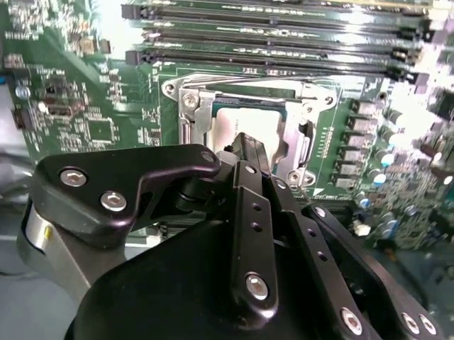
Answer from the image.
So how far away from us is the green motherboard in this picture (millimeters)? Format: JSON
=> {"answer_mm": 170}
